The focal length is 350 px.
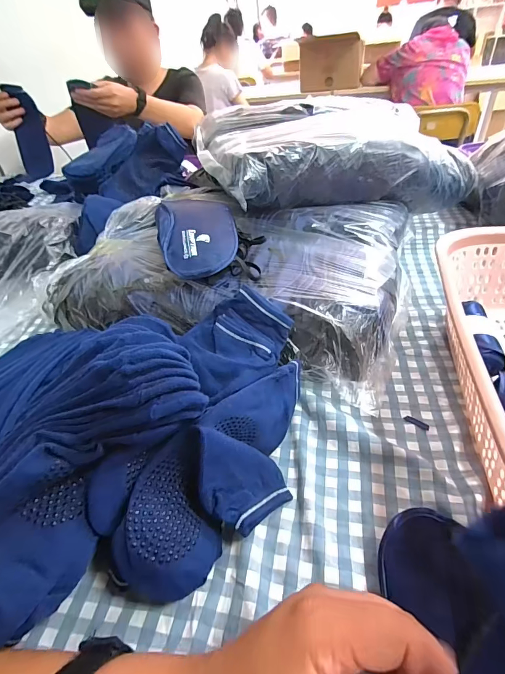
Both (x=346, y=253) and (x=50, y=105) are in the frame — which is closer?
(x=346, y=253)

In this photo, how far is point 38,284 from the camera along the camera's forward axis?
0.514m

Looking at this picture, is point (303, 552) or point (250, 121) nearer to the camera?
point (303, 552)

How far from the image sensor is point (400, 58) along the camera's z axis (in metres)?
2.032

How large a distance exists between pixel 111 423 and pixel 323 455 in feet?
0.658

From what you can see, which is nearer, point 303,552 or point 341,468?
point 303,552

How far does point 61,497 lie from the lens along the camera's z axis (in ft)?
0.763

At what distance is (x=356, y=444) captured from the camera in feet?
1.073

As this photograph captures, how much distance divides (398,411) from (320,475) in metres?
0.109

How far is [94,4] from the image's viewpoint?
106.5cm

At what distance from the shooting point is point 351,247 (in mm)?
442

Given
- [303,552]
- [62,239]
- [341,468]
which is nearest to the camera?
[303,552]

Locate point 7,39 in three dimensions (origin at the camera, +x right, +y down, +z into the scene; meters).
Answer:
(-0.931, -1.129, 1.326)

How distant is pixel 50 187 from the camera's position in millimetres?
1081

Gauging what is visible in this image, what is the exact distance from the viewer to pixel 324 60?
7.041ft

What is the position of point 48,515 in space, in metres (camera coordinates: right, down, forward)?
(-0.129, 0.113, 0.225)

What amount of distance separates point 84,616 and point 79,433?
14.8 centimetres

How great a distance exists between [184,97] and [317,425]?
1.331 metres

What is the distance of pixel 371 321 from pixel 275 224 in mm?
229

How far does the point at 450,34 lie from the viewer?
1.902 m

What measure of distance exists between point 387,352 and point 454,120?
201.1 cm

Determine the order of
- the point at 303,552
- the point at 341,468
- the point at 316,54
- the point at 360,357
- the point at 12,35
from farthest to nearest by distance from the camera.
the point at 316,54 > the point at 12,35 > the point at 360,357 > the point at 341,468 > the point at 303,552

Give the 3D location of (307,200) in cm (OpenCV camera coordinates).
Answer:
(8.3, -20.4, 52.0)
